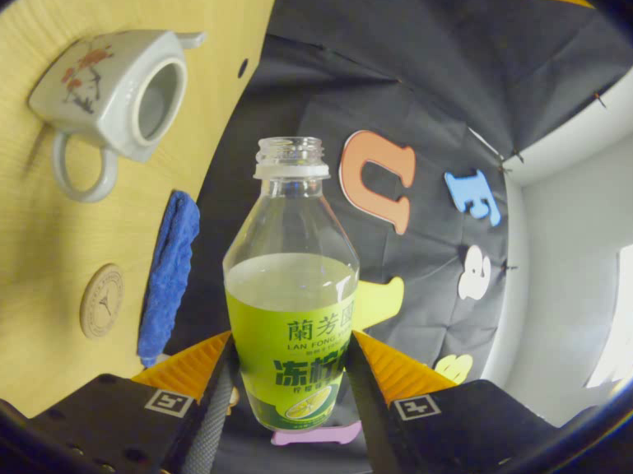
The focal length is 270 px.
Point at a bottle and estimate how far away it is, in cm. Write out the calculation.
Pixel: (290, 261)
Edge pixels: (225, 284), (356, 284)
Size in the image = 356 - 225 = 131 px
Real size ≈ 5.4 cm
Depth = focal length × real size / size in the image = 270 × 5.4 / 131 = 11.1 cm
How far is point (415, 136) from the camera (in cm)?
74.3
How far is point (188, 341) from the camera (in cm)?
65.4
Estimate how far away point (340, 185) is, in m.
0.715
